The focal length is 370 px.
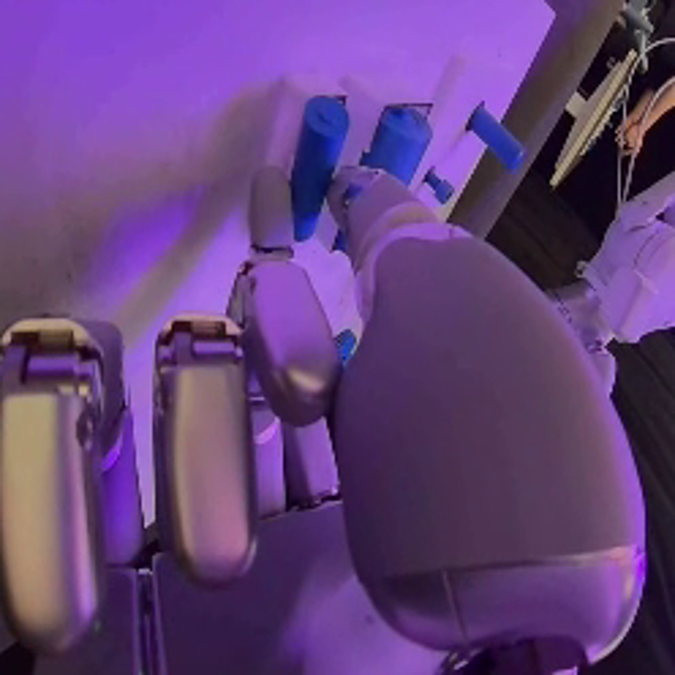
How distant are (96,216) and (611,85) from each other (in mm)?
1777

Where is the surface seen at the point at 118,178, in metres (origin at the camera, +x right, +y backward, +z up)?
(-0.063, -0.090, 0.035)

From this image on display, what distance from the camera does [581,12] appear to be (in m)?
0.287

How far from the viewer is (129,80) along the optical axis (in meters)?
0.074

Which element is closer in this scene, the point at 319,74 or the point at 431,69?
the point at 319,74

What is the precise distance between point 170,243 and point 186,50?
58 millimetres

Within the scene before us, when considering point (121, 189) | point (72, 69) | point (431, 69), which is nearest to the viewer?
point (72, 69)

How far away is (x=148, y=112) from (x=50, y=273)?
4.9cm

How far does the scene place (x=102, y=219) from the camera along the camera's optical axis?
0.094m

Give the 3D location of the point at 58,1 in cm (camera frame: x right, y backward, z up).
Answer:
(-5.9, -5.0, 5.5)

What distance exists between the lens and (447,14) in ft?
0.481

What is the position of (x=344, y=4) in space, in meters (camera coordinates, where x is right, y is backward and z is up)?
(0.002, -0.106, 0.092)

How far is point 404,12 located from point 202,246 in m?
0.115

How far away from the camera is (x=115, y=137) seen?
0.082 meters

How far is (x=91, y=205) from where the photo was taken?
0.088 m

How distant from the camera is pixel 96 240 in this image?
0.319ft

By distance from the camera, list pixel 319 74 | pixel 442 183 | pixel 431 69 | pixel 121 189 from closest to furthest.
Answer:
pixel 121 189
pixel 319 74
pixel 431 69
pixel 442 183

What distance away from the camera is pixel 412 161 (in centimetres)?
14.6

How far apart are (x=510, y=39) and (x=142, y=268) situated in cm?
26.3

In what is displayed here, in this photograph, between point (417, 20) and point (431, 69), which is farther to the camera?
point (431, 69)

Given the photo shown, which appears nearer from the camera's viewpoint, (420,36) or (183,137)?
(183,137)

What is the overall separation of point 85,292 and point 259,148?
0.074 m

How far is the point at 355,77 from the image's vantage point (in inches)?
5.31
